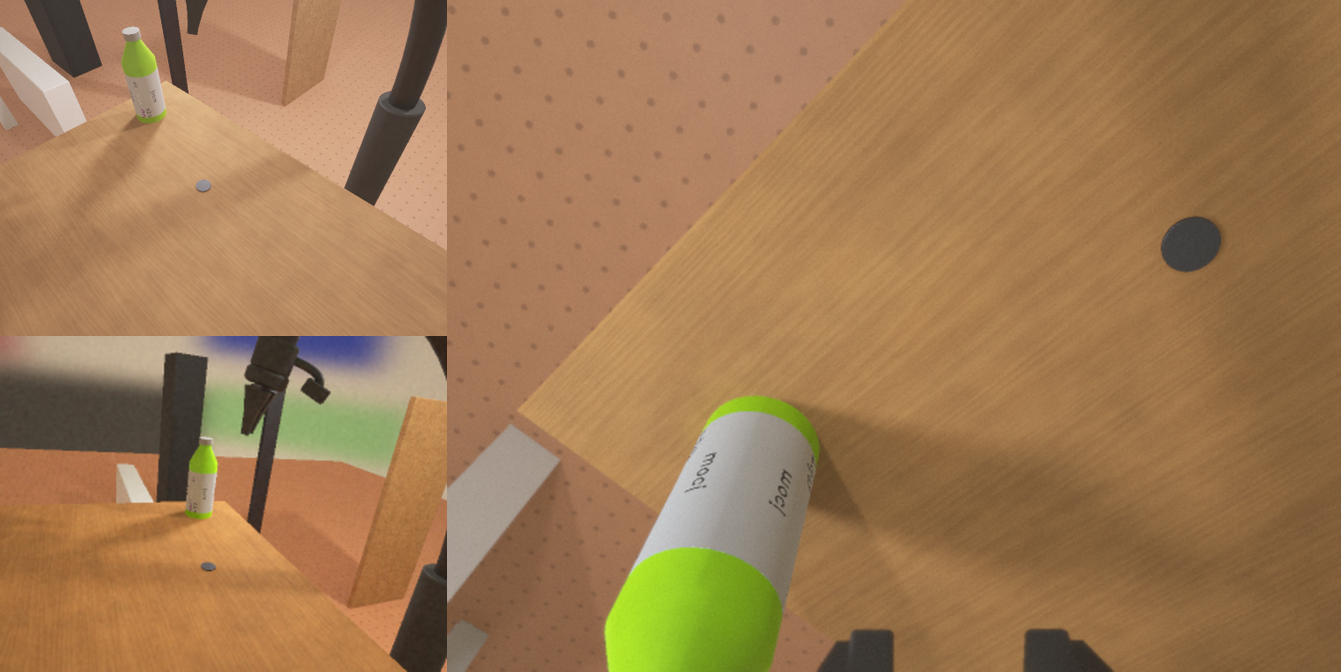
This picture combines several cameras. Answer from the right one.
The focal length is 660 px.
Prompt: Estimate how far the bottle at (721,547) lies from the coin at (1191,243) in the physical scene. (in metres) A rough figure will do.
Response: 0.24 m.

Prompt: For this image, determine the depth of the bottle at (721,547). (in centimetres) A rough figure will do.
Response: 25 cm.

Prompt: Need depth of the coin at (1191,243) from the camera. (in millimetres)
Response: 299 mm.

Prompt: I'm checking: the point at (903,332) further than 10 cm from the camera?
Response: Yes.

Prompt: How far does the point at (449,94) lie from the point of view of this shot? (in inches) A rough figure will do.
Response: 43 in.

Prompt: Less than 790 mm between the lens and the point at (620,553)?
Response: No.

